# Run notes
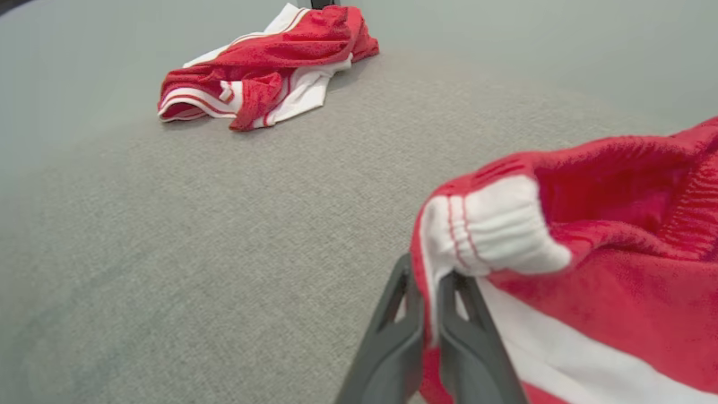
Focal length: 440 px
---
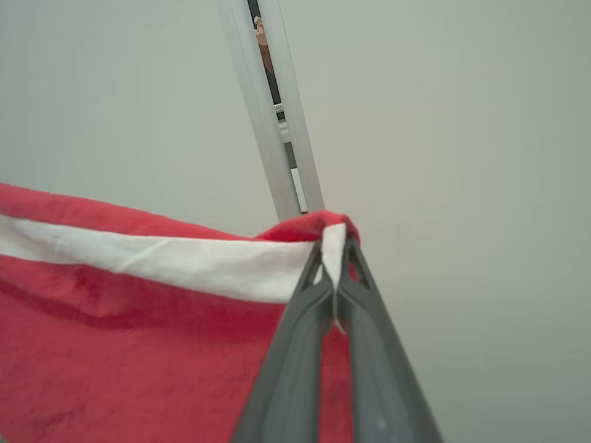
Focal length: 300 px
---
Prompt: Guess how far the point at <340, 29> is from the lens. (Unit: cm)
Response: 39.3 cm.

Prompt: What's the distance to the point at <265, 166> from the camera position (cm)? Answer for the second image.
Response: 49.6 cm.

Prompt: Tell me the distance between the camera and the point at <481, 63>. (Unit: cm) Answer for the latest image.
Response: 34.9 cm.

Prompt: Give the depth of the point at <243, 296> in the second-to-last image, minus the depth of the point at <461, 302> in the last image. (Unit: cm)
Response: -20.7 cm.

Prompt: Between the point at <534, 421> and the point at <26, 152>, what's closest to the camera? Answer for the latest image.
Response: The point at <534, 421>.

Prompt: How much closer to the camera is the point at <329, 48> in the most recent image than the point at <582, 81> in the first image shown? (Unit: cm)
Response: 28.2 cm.

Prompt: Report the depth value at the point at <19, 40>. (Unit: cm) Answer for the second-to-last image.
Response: 69.7 cm.

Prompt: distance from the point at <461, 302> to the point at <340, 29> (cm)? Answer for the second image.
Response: 42.9 cm.

